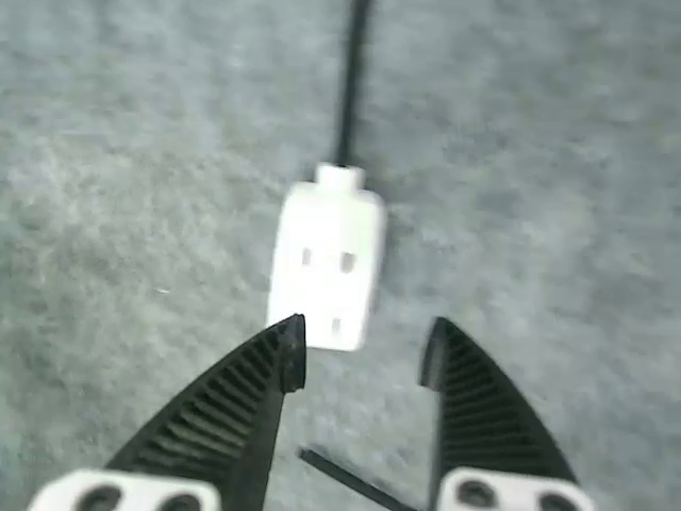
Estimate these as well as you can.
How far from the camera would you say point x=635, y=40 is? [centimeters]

14.1 cm

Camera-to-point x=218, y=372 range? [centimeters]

10.3 cm

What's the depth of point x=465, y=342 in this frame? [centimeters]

11.6 cm

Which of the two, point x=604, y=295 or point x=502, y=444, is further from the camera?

Point x=604, y=295

